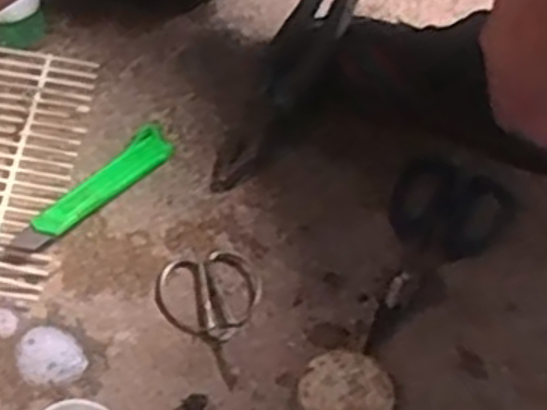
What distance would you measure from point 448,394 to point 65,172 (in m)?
0.312

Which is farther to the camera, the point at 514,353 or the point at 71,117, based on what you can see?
the point at 71,117

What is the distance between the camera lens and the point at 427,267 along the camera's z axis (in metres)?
0.639

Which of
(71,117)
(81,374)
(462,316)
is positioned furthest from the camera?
(71,117)

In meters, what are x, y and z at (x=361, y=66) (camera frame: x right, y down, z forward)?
(0.068, -0.107, 0.723)

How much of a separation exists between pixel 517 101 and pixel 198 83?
258 mm

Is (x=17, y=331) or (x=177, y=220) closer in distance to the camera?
(x=17, y=331)

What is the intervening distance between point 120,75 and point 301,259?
22.9 centimetres

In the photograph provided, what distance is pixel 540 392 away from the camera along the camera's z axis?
1.953 ft

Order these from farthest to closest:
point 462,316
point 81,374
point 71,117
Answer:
point 71,117
point 462,316
point 81,374

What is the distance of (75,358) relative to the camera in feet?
1.893

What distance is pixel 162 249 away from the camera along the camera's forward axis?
2.110 ft

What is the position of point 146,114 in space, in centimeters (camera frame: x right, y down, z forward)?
(-10.1, -7.2, 73.1)

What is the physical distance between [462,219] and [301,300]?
0.135 m

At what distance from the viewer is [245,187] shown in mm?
687

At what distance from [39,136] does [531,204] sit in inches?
14.51

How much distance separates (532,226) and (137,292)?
11.54 inches

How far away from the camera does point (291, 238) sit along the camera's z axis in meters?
0.659

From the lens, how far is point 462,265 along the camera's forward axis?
26.03 inches

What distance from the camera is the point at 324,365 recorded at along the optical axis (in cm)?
58.0

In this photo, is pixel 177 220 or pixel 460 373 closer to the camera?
pixel 460 373

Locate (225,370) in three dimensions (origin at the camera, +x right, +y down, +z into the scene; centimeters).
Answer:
(-3.0, 10.4, 58.3)

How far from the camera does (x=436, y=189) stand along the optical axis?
68.9 centimetres
